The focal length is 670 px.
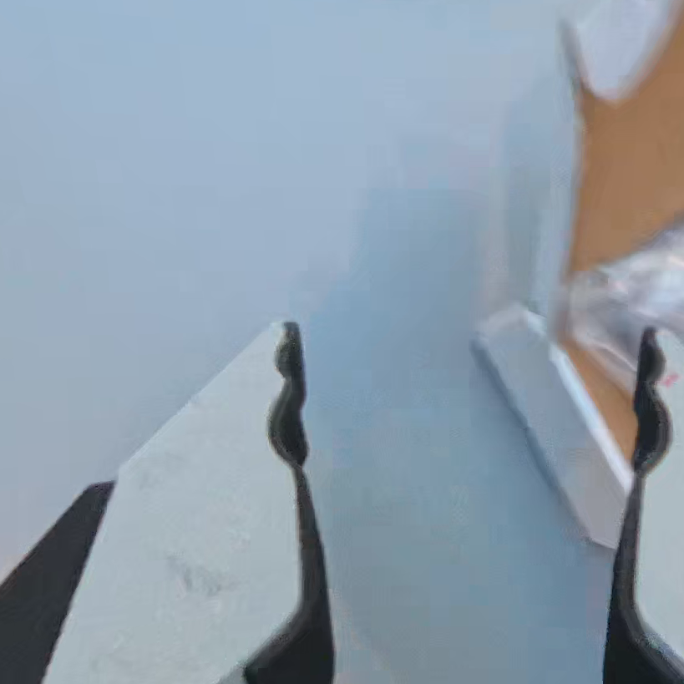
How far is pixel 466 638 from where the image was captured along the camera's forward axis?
258mm

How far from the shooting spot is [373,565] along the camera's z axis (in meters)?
0.26

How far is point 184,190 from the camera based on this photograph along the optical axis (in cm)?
26.4

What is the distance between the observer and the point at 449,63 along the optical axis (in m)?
0.29

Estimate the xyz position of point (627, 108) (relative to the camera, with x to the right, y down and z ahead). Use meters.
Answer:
(0.086, -0.069, 0.190)

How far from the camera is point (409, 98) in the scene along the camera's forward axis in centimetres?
28.4

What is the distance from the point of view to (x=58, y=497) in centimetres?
24.3

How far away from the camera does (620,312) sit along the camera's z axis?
0.24 meters

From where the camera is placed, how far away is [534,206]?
289mm

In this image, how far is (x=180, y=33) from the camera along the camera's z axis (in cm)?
27.1
